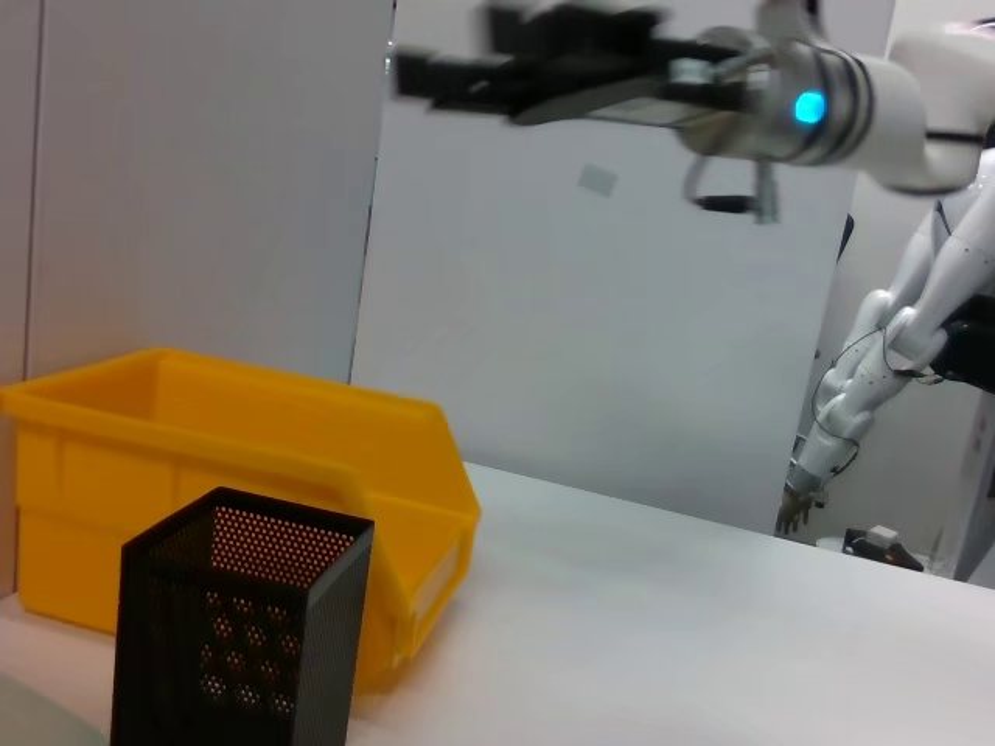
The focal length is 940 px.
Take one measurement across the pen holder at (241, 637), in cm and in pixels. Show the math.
Actual size ≈ 9.5 cm
Edge pixels: (119, 613), (359, 628)
Size in pixels = √((359 - 119)² + (628 - 613)²) = 240 px
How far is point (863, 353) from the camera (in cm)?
185.2
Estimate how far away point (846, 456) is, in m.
1.87
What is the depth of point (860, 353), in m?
1.86
